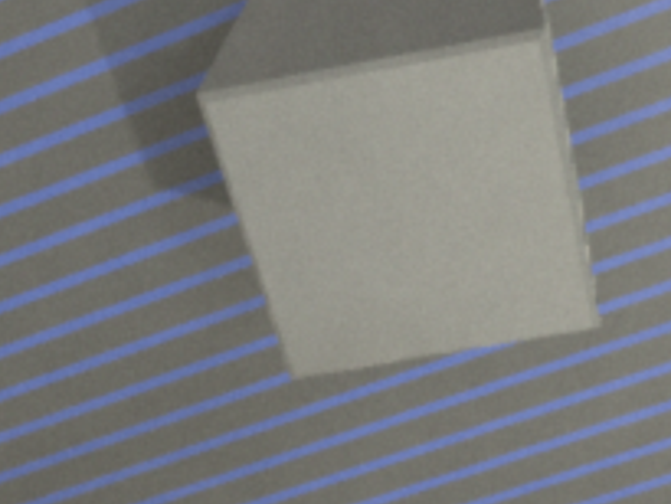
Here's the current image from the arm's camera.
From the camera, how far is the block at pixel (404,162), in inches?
From the lens, the block at pixel (404,162) is about 7.8 in away.

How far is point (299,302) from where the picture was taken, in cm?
Along the camera's viewing axis, point (299,302) is 21.3 cm out.

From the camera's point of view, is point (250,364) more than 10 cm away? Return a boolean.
true

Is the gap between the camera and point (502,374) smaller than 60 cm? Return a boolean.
true

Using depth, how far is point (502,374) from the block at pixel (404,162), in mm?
Measured in 3D, the distance from point (502,374) to the block at pixel (404,162) is 101 mm.

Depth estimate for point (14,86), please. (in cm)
Looking through the camera, point (14,86) is about 26.1 cm away.

